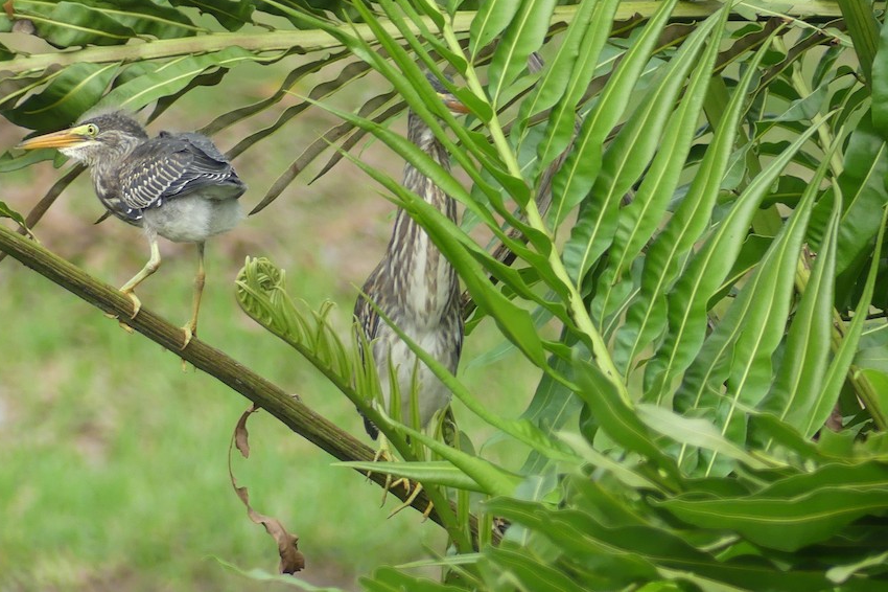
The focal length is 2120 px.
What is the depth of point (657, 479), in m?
1.06
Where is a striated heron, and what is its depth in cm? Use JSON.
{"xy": [413, 298], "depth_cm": 191.6}
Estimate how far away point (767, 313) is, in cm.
114.7
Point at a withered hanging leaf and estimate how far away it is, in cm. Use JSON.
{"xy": [267, 522], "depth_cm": 145.6}
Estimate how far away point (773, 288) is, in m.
1.15
